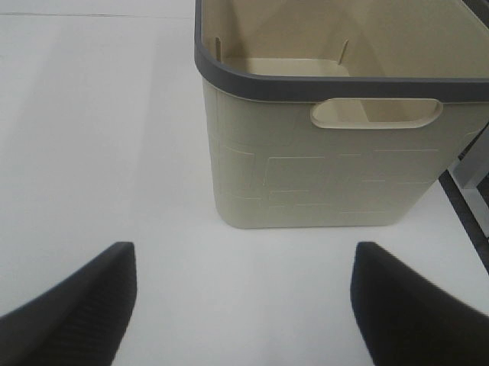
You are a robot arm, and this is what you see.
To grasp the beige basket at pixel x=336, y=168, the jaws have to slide right.
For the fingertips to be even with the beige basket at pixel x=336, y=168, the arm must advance 7.3 inches.
